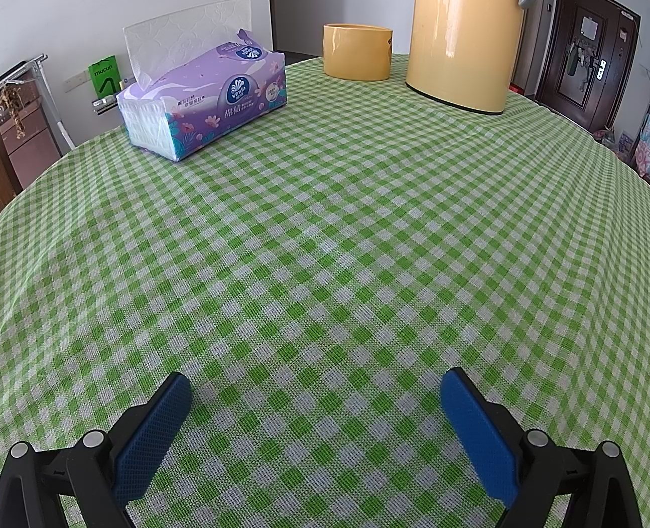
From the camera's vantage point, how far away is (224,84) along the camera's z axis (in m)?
0.195

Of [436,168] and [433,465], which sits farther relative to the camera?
[436,168]

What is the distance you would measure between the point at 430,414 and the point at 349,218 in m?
0.110

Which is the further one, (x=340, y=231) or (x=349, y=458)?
(x=340, y=231)

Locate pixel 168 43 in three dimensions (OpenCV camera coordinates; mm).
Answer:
(-118, -174, 171)

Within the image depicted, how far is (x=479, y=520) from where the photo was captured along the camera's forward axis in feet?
0.240

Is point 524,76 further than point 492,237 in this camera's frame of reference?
Yes

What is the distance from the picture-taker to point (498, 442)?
6.2cm

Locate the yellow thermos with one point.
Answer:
(463, 26)

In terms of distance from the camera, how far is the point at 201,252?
155 mm

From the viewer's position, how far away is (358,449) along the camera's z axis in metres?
0.096

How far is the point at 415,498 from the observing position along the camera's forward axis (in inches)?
3.24

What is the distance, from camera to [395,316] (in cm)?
13.1

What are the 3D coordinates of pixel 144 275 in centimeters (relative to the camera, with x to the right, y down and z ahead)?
(-9.6, 0.5, 14.5)

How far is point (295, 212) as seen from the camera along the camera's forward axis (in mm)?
174

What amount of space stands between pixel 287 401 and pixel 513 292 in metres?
0.124

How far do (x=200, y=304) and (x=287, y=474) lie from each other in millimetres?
84

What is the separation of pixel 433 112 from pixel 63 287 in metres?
0.351
